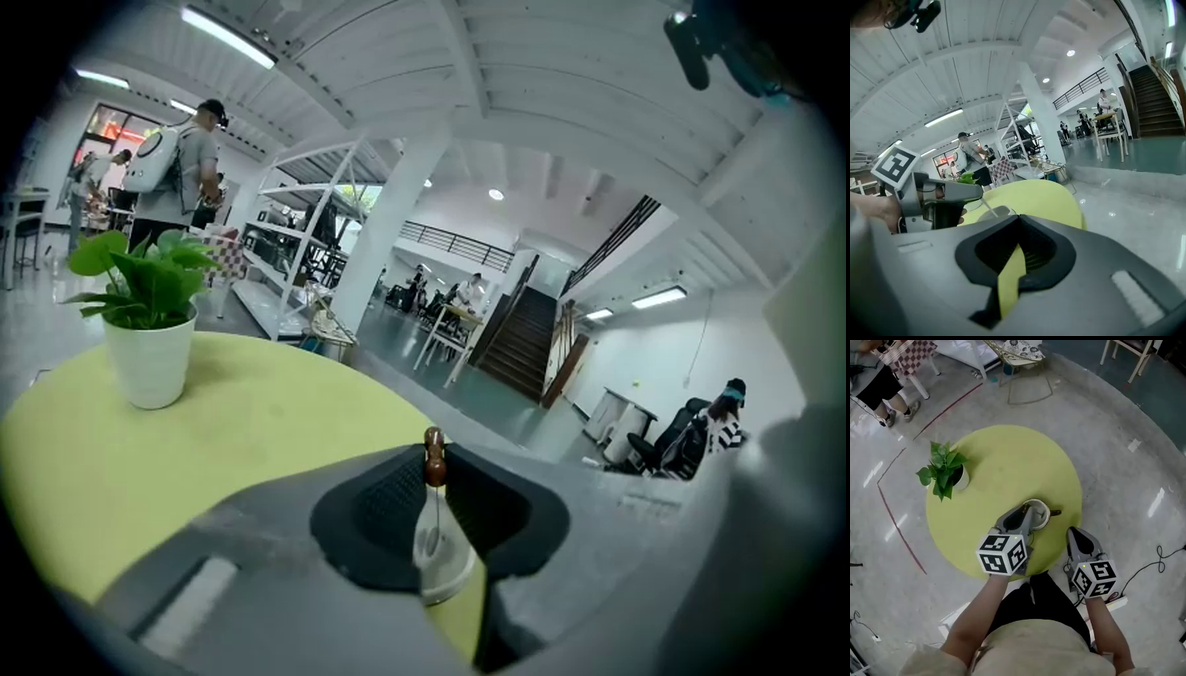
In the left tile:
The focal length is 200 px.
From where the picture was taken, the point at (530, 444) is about 1.5 m away.
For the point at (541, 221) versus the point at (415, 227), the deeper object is the point at (415, 227).
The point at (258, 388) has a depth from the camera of 0.2 m.
